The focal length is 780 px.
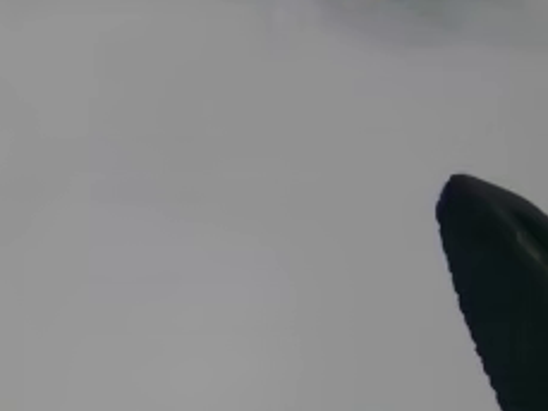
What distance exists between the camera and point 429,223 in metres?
0.358

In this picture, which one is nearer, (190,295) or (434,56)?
(190,295)

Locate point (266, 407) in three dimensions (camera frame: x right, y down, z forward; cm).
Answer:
(-0.3, 6.9, 26.9)

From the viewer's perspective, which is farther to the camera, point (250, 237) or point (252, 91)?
point (252, 91)

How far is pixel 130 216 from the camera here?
1.061 feet

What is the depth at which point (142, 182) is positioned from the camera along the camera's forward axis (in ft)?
1.116

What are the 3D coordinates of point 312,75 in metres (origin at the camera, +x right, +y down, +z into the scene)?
(0.018, -0.069, 0.431)

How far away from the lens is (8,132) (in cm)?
34.7

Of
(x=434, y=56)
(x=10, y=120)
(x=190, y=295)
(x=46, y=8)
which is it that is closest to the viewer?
(x=190, y=295)

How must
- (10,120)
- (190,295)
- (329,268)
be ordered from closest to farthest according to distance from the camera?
(190,295) → (329,268) → (10,120)

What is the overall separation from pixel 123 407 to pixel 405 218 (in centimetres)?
15.9

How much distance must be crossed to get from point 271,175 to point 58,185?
96mm

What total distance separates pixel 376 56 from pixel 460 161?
0.299 ft

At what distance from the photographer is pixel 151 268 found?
0.304m

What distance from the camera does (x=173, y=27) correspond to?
443 millimetres

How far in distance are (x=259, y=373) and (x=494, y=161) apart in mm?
181

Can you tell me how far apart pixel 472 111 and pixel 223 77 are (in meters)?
0.127

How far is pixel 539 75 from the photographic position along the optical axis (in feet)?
1.544

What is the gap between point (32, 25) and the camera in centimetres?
42.0

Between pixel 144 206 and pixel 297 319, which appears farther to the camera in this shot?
pixel 144 206

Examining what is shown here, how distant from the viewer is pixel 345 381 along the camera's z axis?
0.936 feet

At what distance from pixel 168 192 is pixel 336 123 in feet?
0.337

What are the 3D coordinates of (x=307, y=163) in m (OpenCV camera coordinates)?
(0.014, -0.019, 0.373)
